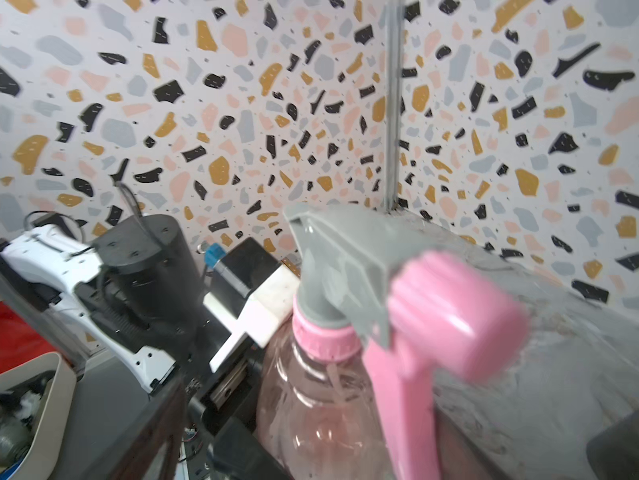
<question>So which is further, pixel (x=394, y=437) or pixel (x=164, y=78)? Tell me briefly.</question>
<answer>Pixel (x=164, y=78), by depth.</answer>
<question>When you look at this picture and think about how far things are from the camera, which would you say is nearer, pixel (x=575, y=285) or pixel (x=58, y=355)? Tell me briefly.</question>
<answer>Pixel (x=58, y=355) is closer to the camera.</answer>
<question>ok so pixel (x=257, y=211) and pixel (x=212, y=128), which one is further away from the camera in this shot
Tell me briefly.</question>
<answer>That would be pixel (x=257, y=211).</answer>
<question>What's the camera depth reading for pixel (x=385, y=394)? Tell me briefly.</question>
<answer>Around 6.6 centimeters.</answer>
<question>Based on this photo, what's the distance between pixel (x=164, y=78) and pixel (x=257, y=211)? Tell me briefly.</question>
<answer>35.6 centimeters or so.</answer>
